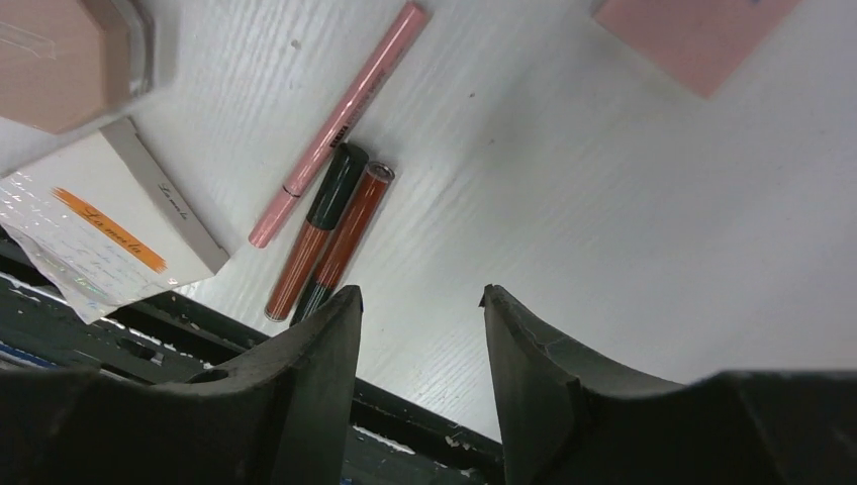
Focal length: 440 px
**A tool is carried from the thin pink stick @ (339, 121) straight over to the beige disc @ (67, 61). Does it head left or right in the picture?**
left

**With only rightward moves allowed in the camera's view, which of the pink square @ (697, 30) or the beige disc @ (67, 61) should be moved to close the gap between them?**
the beige disc

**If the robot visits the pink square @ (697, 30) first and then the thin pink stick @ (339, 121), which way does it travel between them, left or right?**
left

